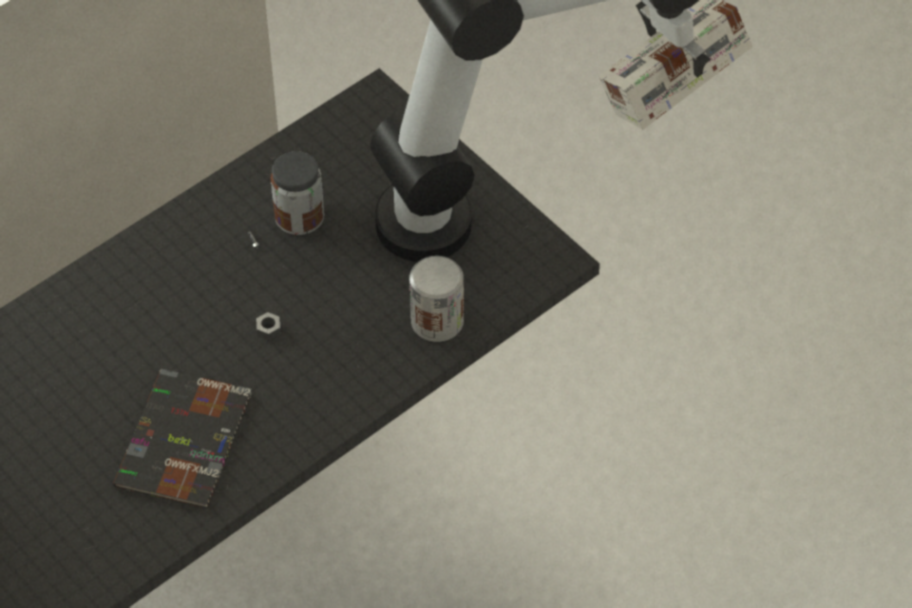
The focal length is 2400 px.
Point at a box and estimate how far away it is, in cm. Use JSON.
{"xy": [672, 66], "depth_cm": 345.5}
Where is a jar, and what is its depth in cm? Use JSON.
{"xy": [297, 193], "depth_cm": 341.6}
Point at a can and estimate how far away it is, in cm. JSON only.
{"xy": [437, 298], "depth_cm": 329.3}
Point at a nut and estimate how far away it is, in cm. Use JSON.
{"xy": [268, 332], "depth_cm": 337.0}
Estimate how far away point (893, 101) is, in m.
4.59
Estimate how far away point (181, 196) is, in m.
3.54
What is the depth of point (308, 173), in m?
3.42
